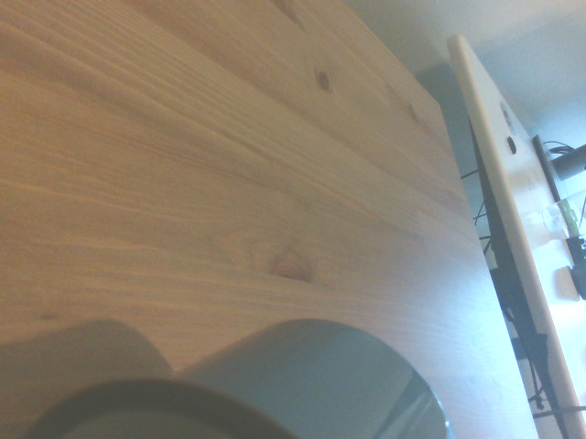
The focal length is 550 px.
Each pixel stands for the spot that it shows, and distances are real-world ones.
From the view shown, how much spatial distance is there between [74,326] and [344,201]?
0.213 m

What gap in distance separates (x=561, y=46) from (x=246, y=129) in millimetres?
945

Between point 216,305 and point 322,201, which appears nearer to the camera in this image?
point 216,305

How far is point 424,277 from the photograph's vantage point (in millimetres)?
417

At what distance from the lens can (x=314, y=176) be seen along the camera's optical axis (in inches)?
12.65

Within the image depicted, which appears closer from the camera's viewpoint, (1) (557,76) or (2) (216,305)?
(2) (216,305)

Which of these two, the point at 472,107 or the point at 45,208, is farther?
the point at 472,107

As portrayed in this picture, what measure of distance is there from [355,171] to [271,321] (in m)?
0.167

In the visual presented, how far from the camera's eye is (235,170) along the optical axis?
255 millimetres

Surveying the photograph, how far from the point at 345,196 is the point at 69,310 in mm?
217

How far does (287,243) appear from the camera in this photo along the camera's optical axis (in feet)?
0.889

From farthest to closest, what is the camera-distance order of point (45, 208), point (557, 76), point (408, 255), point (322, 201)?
1. point (557, 76)
2. point (408, 255)
3. point (322, 201)
4. point (45, 208)

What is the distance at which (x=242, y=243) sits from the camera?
0.786 ft

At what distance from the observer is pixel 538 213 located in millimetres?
909

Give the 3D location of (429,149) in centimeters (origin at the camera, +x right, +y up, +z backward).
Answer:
(14.0, 7.7, -55.9)

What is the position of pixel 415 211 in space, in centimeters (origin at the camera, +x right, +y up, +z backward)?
(10.2, 1.2, -45.2)

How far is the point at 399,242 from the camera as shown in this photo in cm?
39.8

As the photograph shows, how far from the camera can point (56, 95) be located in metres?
0.182

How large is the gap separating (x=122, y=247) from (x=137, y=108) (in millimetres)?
60

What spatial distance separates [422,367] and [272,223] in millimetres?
157

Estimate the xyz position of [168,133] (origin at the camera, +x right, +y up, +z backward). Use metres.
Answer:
(-0.049, 0.038, -0.224)

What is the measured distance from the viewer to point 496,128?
0.870 m

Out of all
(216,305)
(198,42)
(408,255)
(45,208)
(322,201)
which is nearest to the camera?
(45,208)
